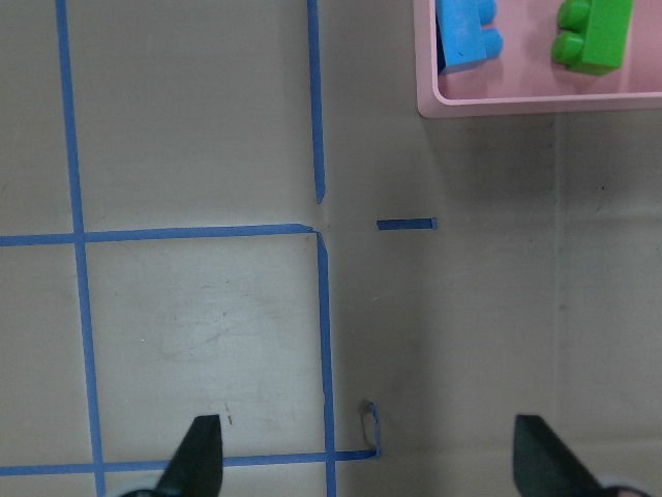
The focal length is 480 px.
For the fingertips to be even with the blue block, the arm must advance 29.7 cm.
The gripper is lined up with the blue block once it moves 10.4 cm right and 21.1 cm up.
